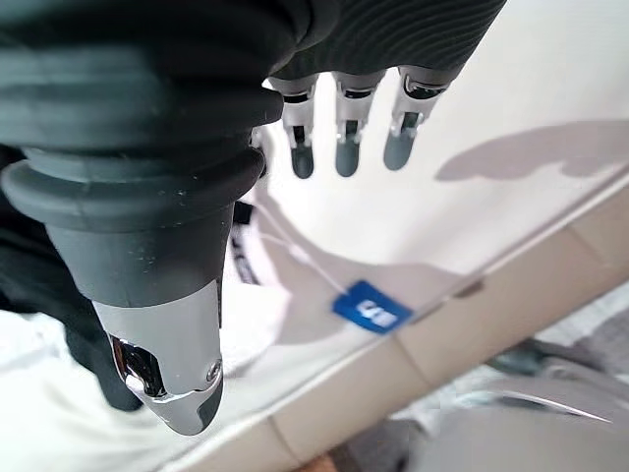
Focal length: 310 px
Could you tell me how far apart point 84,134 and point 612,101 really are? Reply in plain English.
Best guess: 35.4 centimeters.
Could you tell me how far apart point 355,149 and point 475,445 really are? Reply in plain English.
Best guess: 17.9 centimeters.
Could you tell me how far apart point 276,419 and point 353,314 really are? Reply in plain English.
Best guess: 25.1 centimeters.
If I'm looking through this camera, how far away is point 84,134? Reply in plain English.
Depth: 4.5 centimeters.
